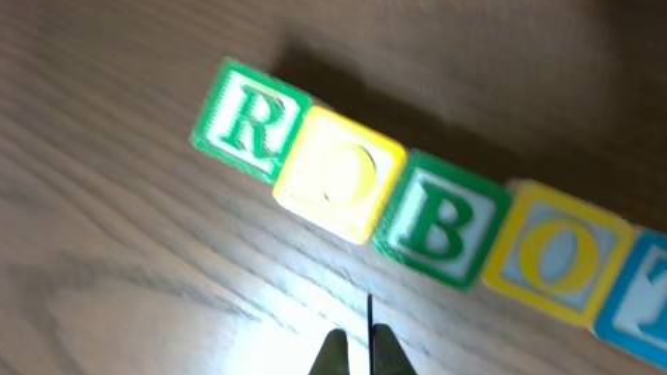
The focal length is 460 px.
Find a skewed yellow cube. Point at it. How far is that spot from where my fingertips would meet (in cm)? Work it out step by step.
Where the fingertips would meet: pixel (346, 367), depth ~ 9.5 cm
Skewed yellow cube: pixel (344, 165), depth ~ 12.6 cm
Forward = object depth - fingertip depth = 12.6 - 9.5 = 3.1 cm
Right of the fingertips ~ -0.1 cm
Down from the fingertips ~ -4.5 cm
Straight-line distance = sqrt(forward**2 + right**2 + down**2) = sqrt(3.1**2 + (-0.1)**2 + (-4.5)**2) = 5.5 cm
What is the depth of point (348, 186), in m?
0.127
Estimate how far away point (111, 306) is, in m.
0.179
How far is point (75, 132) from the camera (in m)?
0.178
